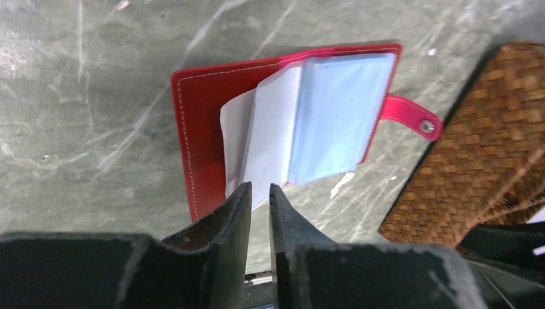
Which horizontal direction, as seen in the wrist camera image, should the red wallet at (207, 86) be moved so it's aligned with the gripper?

Right

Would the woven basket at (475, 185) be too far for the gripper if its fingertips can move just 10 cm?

Yes

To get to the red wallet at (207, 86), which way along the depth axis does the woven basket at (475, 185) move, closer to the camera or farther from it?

Closer

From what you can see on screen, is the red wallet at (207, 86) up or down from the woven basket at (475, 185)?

Up

